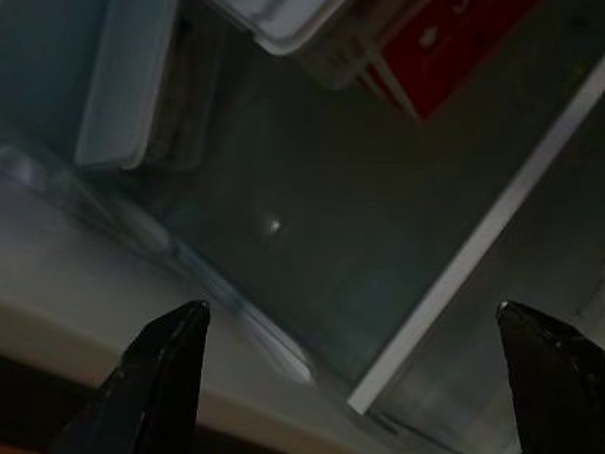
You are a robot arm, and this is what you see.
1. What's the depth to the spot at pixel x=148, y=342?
around 9.2 centimetres
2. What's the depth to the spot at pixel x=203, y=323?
around 10.5 centimetres
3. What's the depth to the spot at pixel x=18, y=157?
around 32.2 centimetres
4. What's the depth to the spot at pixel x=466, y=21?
around 35.0 centimetres
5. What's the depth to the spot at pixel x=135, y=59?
around 44.0 centimetres
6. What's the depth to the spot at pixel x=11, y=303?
around 14.8 centimetres
